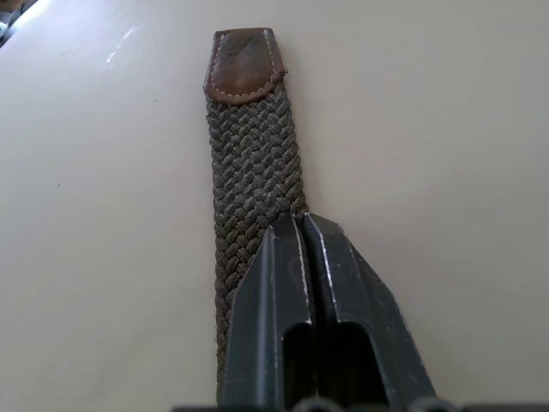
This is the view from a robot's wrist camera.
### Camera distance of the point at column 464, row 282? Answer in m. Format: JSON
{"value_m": 0.086}

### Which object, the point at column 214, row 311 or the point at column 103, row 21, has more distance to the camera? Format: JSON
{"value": "point at column 103, row 21"}

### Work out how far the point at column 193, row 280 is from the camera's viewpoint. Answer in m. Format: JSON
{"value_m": 0.107}

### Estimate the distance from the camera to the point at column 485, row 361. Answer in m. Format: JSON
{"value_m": 0.078}

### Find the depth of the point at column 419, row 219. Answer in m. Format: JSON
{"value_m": 0.097}

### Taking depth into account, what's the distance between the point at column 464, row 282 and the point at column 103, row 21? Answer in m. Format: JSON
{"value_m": 0.253}

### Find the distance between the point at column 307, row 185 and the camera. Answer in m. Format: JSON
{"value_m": 0.107}

